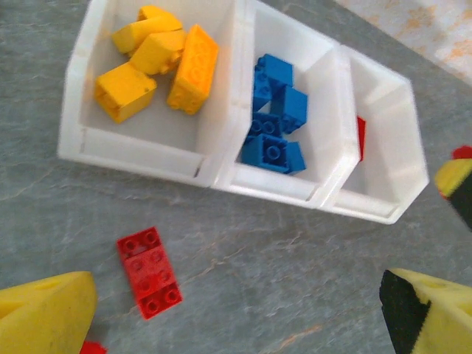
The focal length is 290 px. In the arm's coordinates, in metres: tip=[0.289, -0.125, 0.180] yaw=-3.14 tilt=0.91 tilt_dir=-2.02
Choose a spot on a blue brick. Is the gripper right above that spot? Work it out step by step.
Blue brick: pixel (279, 71)
Spot straight below the gripper: (142, 283)
Gap right in the picture ≈ 0.125 m
Gap up in the picture ≈ 0.225 m
Picture right, in the arm's axes = (cos(yaw), sin(yaw)) = (cos(-3.14), sin(-3.14)) = (-1.000, -0.002)
Picture up, in the arm's axes = (-sin(yaw), cos(yaw)) = (0.002, -1.000)
Move = gap right × picture right + gap up × picture up = 0.125 × (-1.000, -0.002) + 0.225 × (0.002, -1.000) = (-0.125, -0.225) m
Goal = tip + move = (0.289, -0.125) + (-0.125, -0.225) = (0.164, -0.350) m
Length of the move = √((-0.125)² + (-0.225)²) = 0.257 m
Lined up (within 0.02 m)? 0.257 ≥ 0.02, so no
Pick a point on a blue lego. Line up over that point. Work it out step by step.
Blue lego: pixel (289, 105)
Spot straight below the gripper: (142, 283)
Gap right in the picture ≈ 0.137 m
Gap up in the picture ≈ 0.185 m
Picture right, in the arm's axes = (cos(yaw), sin(yaw)) = (cos(-3.14), sin(-3.14)) = (-1.000, -0.002)
Picture up, in the arm's axes = (-sin(yaw), cos(yaw)) = (0.002, -1.000)
Move = gap right × picture right + gap up × picture up = 0.137 × (-1.000, -0.002) + 0.185 × (0.002, -1.000) = (-0.137, -0.185) m
Goal = tip + move = (0.289, -0.125) + (-0.137, -0.185) = (0.152, -0.310) m
Length of the move = √((-0.137)² + (-0.185)²) = 0.230 m
Lined up to begin with (within 0.02 m)? 0.230 ≥ 0.02, so no
